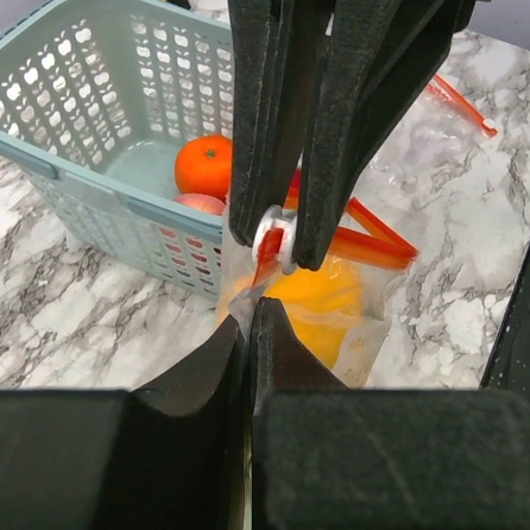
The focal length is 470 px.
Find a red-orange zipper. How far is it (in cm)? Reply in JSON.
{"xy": [377, 243], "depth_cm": 17.3}
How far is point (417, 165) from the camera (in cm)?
54.3
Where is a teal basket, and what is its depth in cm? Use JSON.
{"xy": [38, 90], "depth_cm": 39.9}
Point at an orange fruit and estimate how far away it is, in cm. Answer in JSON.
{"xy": [206, 165], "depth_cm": 45.0}
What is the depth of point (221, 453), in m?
0.059
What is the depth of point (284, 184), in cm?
11.0
